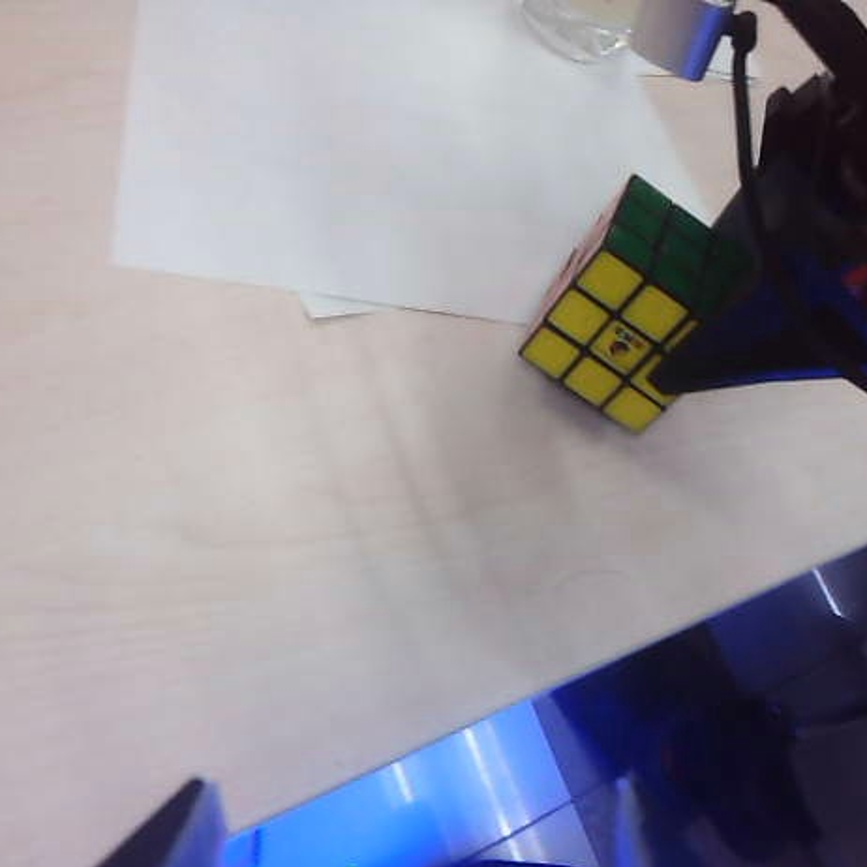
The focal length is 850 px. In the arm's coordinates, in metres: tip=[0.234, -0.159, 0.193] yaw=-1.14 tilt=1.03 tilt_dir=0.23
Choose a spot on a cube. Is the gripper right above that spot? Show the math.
Cube: pixel (603, 329)
Where the gripper would land: (259, 858)
Offset right in the image ≈ 0.091 m
Offset up in the image ≈ 0.175 m
Image right, in the arm's axes = (cos(yaw), sin(yaw)) = (cos(-1.14), sin(-1.14)) = (0.418, -0.909)
Image up, in the arm's axes = (-sin(yaw), cos(yaw)) = (0.909, 0.418)
Move = offset right · image right + offset up · image up = 0.091 · (0.418, -0.909) + 0.175 · (0.909, 0.418) = (0.197, -0.010) m
New position = tip + move = (0.234, -0.159) + (0.197, -0.010) = (0.431, -0.169) m
Distance to move = √(0.197² + (-0.010)²) = 0.197 m
Lined up (within 0.02 m)? 0.197 ≥ 0.02, so no
